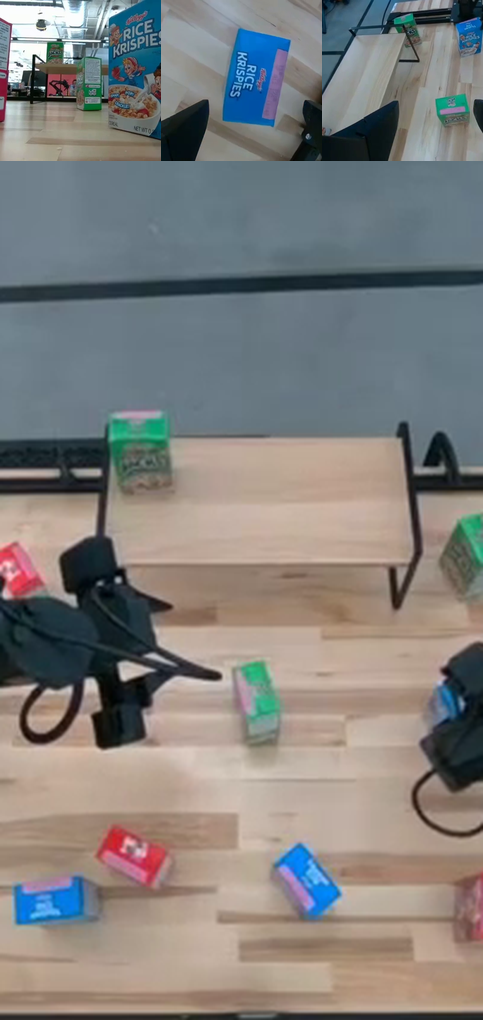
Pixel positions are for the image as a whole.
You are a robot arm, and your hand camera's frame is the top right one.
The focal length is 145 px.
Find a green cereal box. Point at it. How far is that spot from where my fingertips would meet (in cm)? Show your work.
Where the fingertips would meet: pixel (435, 107), depth ≈ 11.0 cm
Green cereal box: pixel (452, 110), depth ≈ 32.1 cm
Forward = object depth − fingertip depth = 32.1 − 11.0 = 21.1 cm
Right of the fingertips ≈ 5.6 cm
Down from the fingertips ≈ 4.4 cm
Distance = √(forward² + right² + down²) = √(21.1² + 5.6² + 4.4²) = 22.3 cm
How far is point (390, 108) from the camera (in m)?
0.09
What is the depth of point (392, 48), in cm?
43.1
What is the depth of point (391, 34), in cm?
46.4
